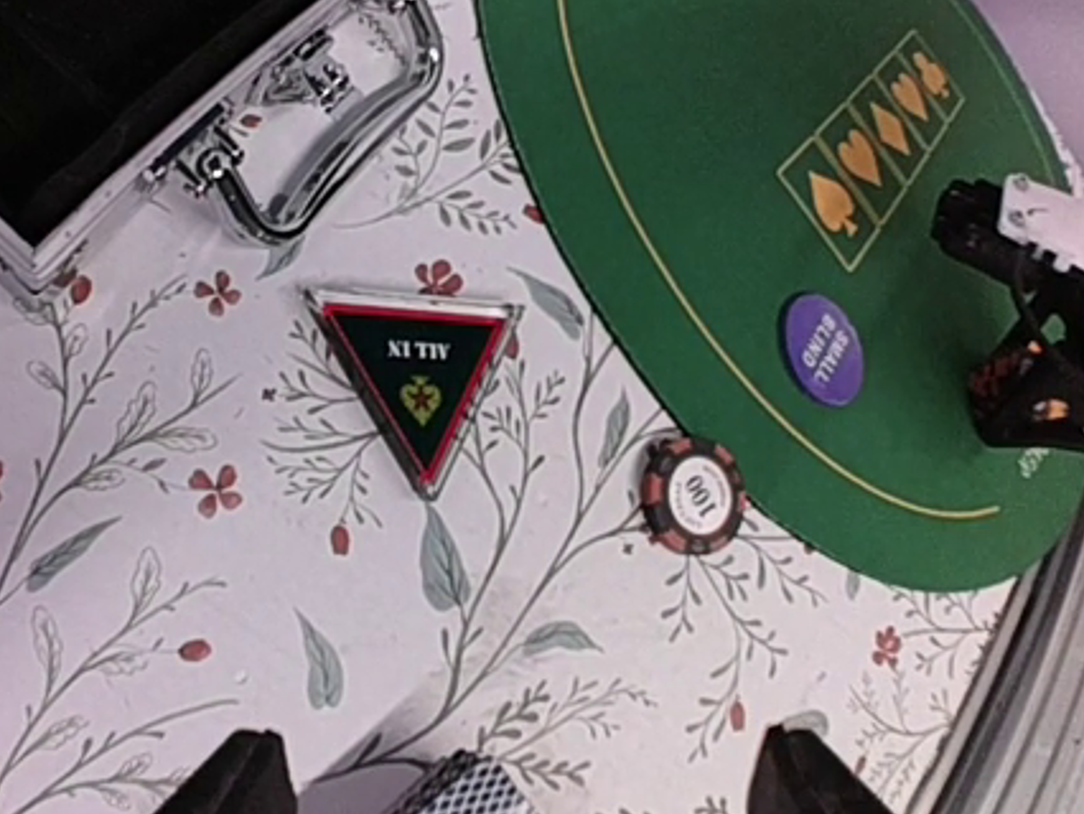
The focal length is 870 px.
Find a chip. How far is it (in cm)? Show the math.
Pixel: (693, 492)
Opposite edges: (686, 554), (701, 437)
Size in pixels = √((701 - 686)² + (554 - 437)²) = 118 px
Physical size ≈ 4.0 cm
Distance from the camera = focal length × physical size / size in pixels = 870 × 4.0 / 118 = 29.5 cm
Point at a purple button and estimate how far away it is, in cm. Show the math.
Pixel: (818, 334)
Opposite edges: (806, 297), (842, 405)
Size in pixels = √((842 - 806)² + (405 - 297)²) = 114 px
Physical size ≈ 4.6 cm
Distance from the camera = focal length × physical size / size in pixels = 870 × 4.6 / 114 = 35.1 cm
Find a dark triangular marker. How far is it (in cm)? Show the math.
Pixel: (416, 357)
Opposite edges: (401, 462), (413, 299)
Size in pixels = √((413 - 401)² + (462 - 299)²) = 163 px
Physical size ≈ 4.8 cm
Distance from the camera = focal length × physical size / size in pixels = 870 × 4.8 / 163 = 25.6 cm
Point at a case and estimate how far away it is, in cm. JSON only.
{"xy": [36, 80], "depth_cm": 20.7}
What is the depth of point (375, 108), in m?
0.265
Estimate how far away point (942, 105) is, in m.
0.472
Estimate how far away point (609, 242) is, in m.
0.303
